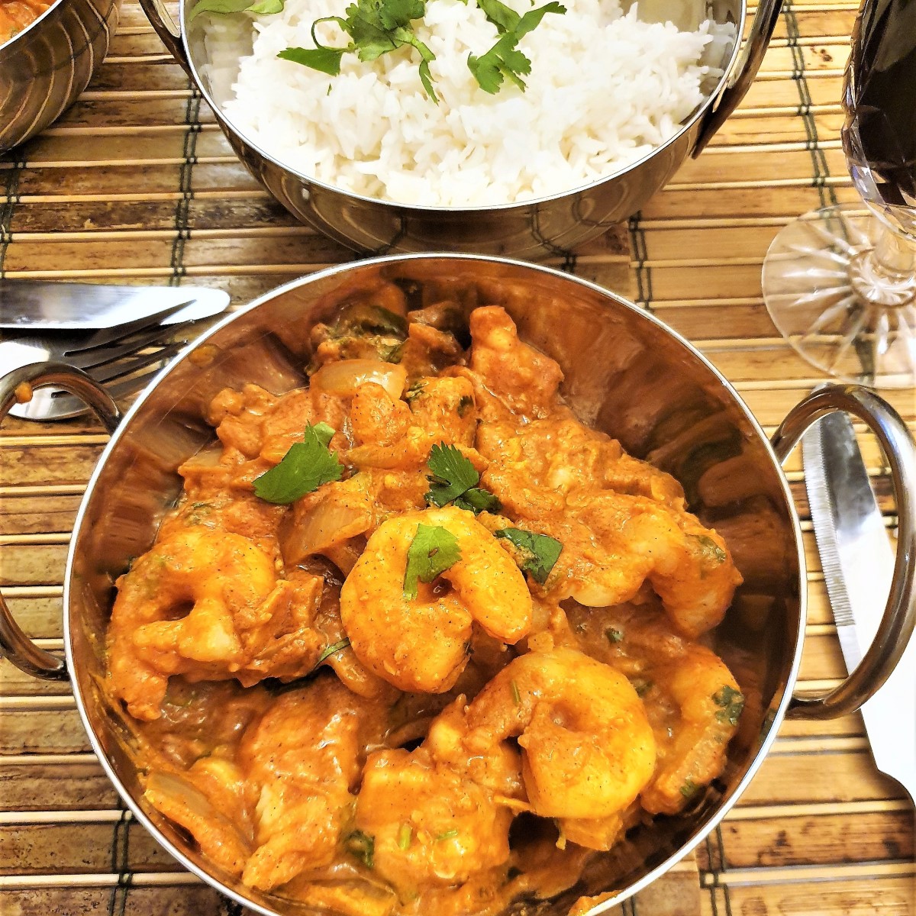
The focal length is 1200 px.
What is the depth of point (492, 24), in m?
0.37
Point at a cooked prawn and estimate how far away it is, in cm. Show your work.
Location: (206, 618)
Edges: (107, 640), (320, 595)
Size in pixels = √((320 − 107)² + (640 − 595)²) = 218 px
Real size ≈ 5.1 cm
Depth = focal length × real size ÷ size in pixels = 1200 × 5.1 ÷ 218 = 28.1 cm
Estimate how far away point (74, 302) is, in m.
0.36
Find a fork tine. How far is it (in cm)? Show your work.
Location: (123, 330)
Edges: (63, 356), (193, 301)
Size in pixels = √((193 − 63)² + (356 − 301)²) = 141 px
Real size ≈ 4.3 cm
Depth = focal length × real size ÷ size in pixels = 1200 × 4.3 ÷ 141 = 36.6 cm
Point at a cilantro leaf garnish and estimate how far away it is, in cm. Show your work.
Location: (301, 468)
Edges: (265, 499), (333, 433)
Size in pixels = √((333 − 265)² + (499 − 433)²) = 95 px
Real size ≈ 2.3 cm
Depth = focal length × real size ÷ size in pixels = 1200 × 2.3 ÷ 95 = 29.1 cm
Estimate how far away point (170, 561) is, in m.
0.28
